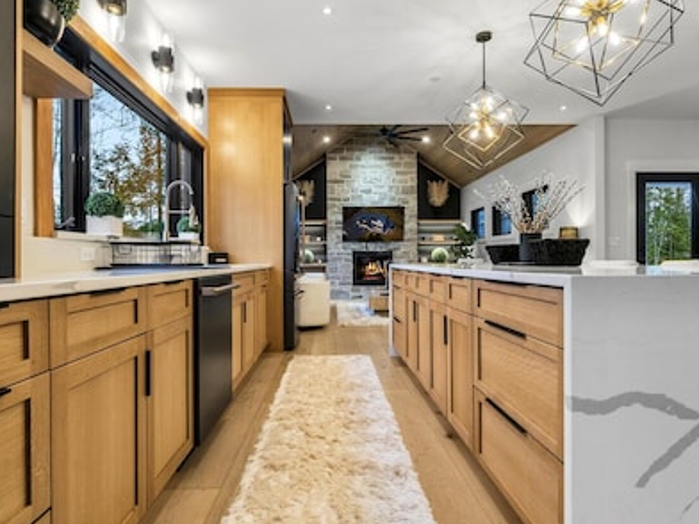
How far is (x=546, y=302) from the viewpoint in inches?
47.2

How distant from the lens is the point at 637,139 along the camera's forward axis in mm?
6241

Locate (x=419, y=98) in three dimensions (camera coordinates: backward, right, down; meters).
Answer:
(-5.15, 0.80, -1.88)

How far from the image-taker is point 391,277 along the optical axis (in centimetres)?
457

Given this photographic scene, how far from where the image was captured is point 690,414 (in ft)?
3.57

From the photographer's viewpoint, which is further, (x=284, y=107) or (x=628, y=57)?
(x=284, y=107)

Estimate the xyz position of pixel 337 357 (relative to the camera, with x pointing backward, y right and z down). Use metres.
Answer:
(-4.14, -0.12, 0.89)

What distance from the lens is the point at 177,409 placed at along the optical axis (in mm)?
1730

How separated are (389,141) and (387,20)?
6.80 m

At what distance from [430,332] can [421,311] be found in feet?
0.92

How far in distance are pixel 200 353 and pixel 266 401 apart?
0.99 meters

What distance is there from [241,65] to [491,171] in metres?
6.86

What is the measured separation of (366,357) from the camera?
4.13m

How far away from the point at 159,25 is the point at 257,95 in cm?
142

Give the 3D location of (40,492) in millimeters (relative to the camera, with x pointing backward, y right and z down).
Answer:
(-878, -625, 465)

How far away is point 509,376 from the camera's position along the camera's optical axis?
1470 mm

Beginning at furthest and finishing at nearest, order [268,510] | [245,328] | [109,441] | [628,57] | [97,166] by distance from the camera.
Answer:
[628,57] → [245,328] → [97,166] → [268,510] → [109,441]

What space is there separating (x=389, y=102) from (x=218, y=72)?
2.03 m

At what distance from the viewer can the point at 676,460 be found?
109cm

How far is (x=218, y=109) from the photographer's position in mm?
4571

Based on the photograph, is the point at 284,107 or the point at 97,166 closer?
the point at 97,166

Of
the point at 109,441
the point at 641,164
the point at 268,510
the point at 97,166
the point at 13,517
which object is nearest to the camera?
the point at 13,517

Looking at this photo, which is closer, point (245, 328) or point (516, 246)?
point (516, 246)
